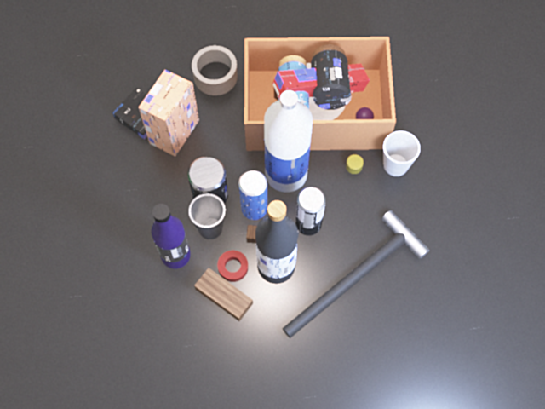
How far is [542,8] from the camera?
1.848 m

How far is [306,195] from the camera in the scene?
1.525m

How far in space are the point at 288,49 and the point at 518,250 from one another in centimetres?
63.0

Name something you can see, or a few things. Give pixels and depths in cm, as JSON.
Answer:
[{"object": "jar", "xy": [330, 77], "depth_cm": 160.5}, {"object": "block", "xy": [224, 294], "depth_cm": 156.0}]

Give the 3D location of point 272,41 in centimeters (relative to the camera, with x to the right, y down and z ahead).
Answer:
(-0.1, -33.9, 167.5)

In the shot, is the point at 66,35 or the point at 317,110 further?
the point at 66,35

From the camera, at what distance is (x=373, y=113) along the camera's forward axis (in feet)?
5.603

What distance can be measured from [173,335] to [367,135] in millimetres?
560

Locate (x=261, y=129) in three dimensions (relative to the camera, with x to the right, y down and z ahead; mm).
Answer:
(-21, -150, 1624)

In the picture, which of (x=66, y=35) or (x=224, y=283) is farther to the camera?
(x=66, y=35)

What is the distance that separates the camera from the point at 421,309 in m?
1.578

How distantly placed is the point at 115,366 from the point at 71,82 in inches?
25.28

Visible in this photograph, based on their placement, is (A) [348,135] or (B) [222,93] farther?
(B) [222,93]

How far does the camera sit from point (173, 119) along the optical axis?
1591 mm

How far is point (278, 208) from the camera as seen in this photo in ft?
4.378

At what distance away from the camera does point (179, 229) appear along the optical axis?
1.478 meters

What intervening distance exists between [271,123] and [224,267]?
12.53 inches

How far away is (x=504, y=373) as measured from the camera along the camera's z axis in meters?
1.530
